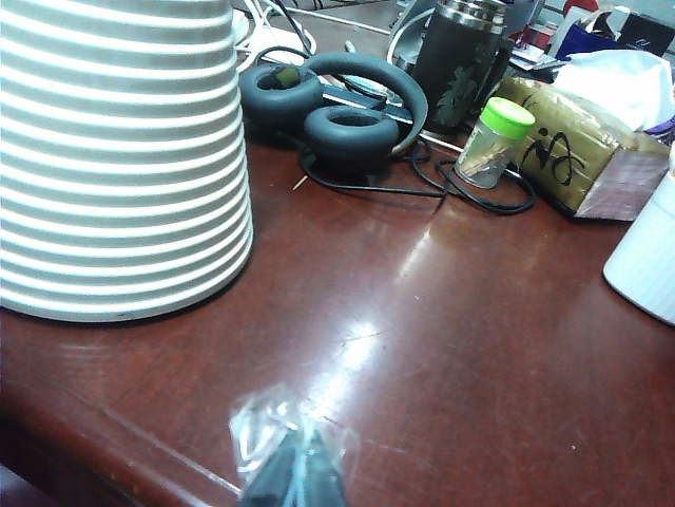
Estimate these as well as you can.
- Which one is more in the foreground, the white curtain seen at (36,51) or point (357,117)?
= no white curtain in view
- Which one is less deep in the scene, point (21,342) or point (398,270)?
= point (21,342)
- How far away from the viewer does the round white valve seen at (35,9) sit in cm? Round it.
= round white valve not visible
- So how far away from us is point (377,411) in this picture in cm? Round it.
= 25
- What's the straight distance from the holder seen at (645,265) over to point (641,399) in cm? Round it.
= 12
